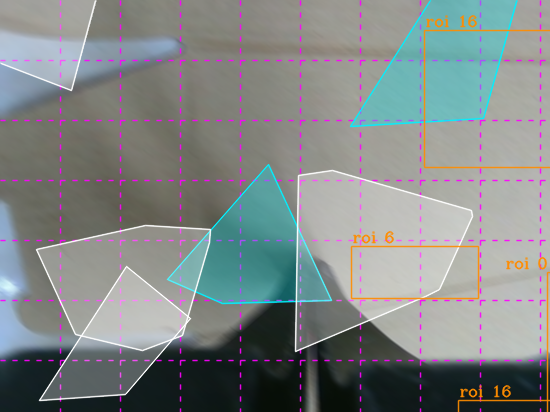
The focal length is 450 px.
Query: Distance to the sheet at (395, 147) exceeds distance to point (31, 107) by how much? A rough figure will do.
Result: 3 cm.
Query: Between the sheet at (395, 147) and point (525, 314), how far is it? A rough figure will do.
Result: 12 cm.
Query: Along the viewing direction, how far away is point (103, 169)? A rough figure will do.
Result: 12 cm.
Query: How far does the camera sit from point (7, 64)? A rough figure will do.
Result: 10 cm.
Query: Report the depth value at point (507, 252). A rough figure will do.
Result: 18 cm.
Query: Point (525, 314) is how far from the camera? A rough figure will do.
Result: 20 cm.
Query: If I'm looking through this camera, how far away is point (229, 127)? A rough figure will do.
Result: 12 cm.
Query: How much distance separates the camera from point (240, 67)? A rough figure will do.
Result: 12 cm.
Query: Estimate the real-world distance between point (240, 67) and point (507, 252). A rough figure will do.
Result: 13 cm.
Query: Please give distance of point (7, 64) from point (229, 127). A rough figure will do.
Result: 5 cm.
